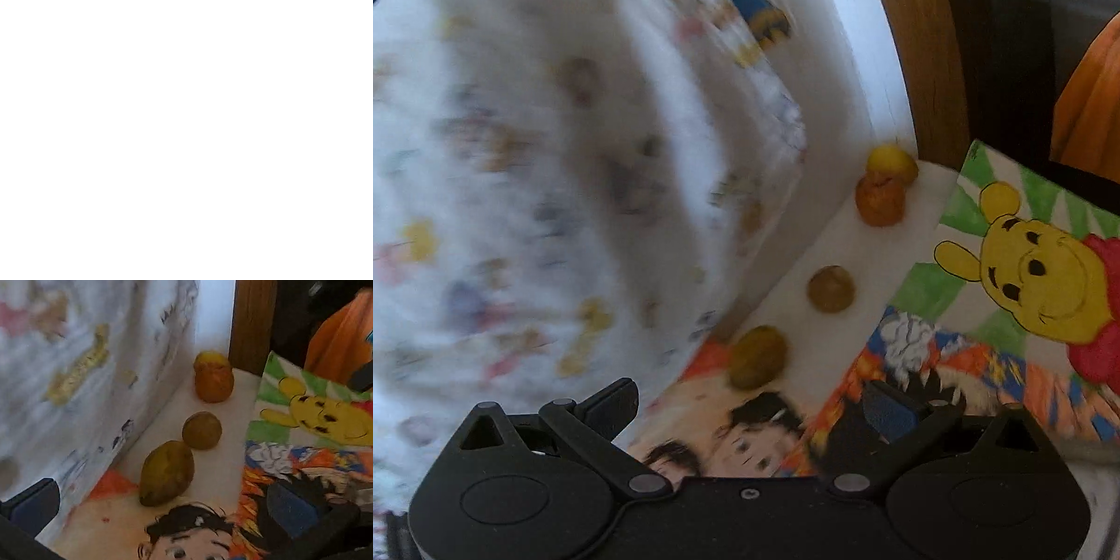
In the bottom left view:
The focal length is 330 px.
Comparing how far the oval olive-brown fruit near <166, 479> and the small round brown fruit near <201, 430> are from the camera, the nearer is the oval olive-brown fruit.
A string stretched from the cartoon mat near <350, 423> to the small round brown fruit near <201, 430> would measure 11in.
The small round brown fruit near <201, 430> measures 2in across.
